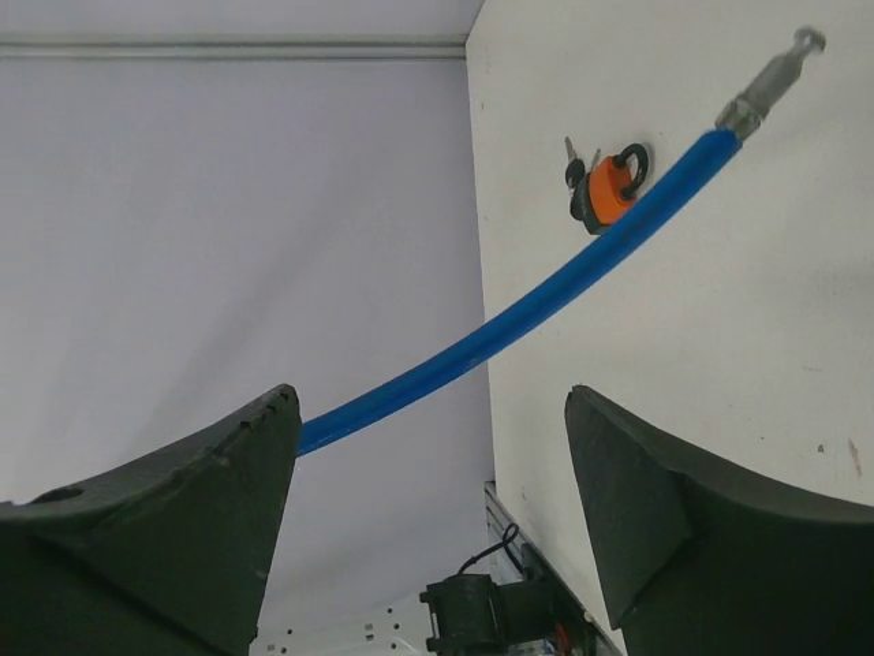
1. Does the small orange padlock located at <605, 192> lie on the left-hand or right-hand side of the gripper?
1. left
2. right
2.
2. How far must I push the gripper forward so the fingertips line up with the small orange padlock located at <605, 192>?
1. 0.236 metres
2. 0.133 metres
1.
